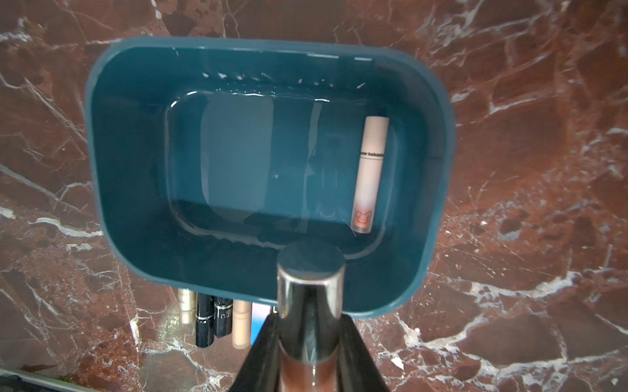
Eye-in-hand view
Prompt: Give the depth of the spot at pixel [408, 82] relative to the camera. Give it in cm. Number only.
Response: 13.4

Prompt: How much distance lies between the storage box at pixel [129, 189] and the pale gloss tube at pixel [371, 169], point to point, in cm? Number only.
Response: 20.6

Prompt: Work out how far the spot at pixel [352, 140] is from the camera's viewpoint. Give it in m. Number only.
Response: 0.194

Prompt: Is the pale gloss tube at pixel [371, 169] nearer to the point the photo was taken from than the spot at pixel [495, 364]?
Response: yes

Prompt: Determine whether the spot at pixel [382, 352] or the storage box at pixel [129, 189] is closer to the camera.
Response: storage box at pixel [129, 189]

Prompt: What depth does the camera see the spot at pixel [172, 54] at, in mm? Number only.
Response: 144

